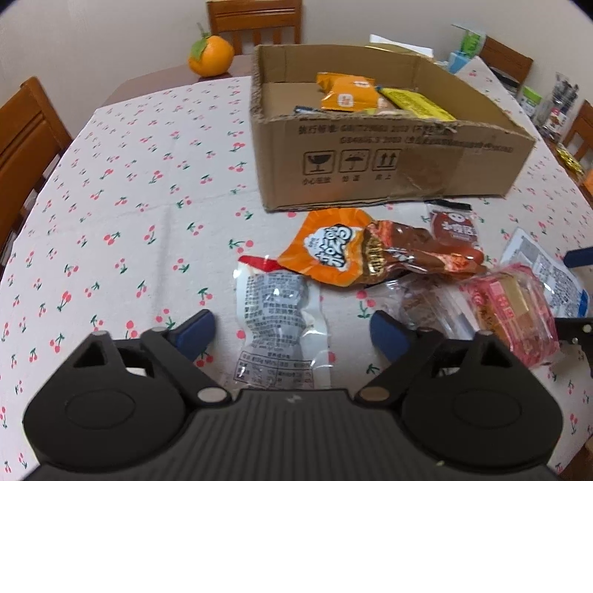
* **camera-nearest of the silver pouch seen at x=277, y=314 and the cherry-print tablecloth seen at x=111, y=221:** The silver pouch.
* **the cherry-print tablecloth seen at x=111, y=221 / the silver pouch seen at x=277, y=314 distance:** 6.7 in.
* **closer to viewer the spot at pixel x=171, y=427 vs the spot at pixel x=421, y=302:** The spot at pixel x=171, y=427.
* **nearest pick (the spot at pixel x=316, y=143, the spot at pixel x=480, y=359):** The spot at pixel x=480, y=359.
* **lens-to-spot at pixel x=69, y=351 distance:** 5.2 in.
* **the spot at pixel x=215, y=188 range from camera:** 8.7 in.
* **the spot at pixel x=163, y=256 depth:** 7.1 in.
